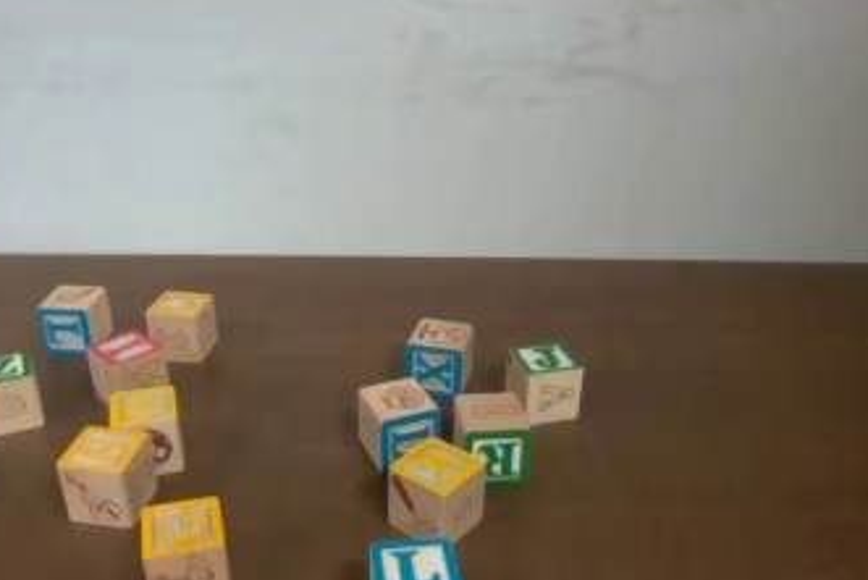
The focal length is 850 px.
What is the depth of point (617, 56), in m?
0.56
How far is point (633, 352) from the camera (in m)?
0.51
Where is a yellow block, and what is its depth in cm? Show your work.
Location: (182, 526)
Edges: (142, 533), (222, 521)
Size in pixels = √((222 - 142)² + (533 - 521)²) = 81 px
Physical size ≈ 3.1 cm
Distance from the camera = focal length · physical size / size in pixels = 850 · 3.1 / 81 = 32.5 cm
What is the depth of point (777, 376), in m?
0.48
